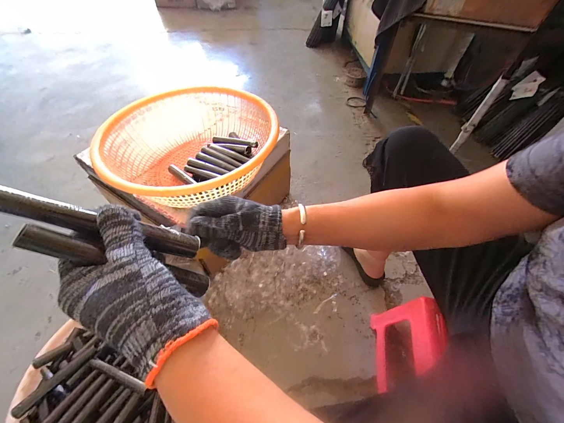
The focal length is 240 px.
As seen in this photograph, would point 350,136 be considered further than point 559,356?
Yes

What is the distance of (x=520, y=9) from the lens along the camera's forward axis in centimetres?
67.8

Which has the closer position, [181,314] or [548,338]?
[181,314]

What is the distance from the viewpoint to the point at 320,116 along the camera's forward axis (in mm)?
1339

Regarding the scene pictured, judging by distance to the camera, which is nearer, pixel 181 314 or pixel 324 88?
pixel 181 314

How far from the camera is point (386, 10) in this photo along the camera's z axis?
101.9cm

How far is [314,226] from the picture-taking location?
31.6 cm

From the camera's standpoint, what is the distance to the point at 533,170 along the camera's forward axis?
0.221 m

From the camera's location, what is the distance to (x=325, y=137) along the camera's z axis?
118.4cm

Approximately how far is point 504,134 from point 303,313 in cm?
122.8

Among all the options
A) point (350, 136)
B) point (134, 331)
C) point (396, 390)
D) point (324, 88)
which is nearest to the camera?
point (134, 331)

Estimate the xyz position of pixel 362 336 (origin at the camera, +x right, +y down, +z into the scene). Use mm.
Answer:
(224, 348, 677)

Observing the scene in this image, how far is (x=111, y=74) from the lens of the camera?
1482 millimetres

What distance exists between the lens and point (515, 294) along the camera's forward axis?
327 millimetres

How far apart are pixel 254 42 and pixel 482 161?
167.5cm

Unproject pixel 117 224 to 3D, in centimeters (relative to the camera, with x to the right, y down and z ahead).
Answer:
(-12.8, 1.0, 18.9)

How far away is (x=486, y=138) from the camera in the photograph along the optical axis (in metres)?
1.161

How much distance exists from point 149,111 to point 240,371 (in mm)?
698

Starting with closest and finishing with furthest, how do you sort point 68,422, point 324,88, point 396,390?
1. point 68,422
2. point 396,390
3. point 324,88

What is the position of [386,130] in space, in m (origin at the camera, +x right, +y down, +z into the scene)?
(0.554, -0.429, 1.283)

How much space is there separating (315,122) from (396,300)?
3.112 ft

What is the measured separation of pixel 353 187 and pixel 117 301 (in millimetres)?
966

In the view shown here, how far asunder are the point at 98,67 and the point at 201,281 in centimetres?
188.5
